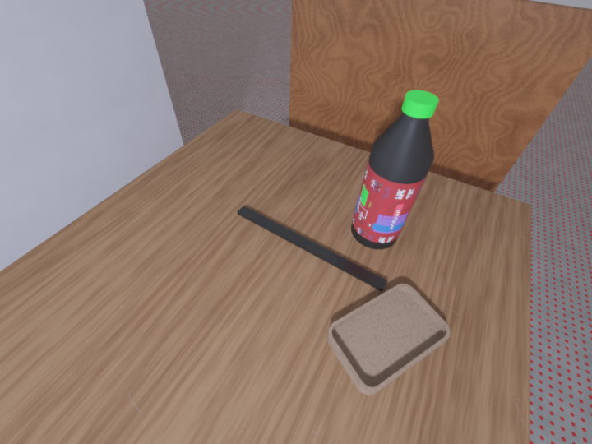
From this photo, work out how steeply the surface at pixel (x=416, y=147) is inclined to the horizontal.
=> 63 deg
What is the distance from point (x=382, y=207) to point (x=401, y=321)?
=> 129 mm
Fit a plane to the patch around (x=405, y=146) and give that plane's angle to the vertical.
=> 27 deg
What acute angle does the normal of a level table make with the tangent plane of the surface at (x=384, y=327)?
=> 90 deg
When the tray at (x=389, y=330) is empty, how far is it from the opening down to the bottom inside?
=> 10 mm
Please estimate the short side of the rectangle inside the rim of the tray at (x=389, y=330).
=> 66 mm
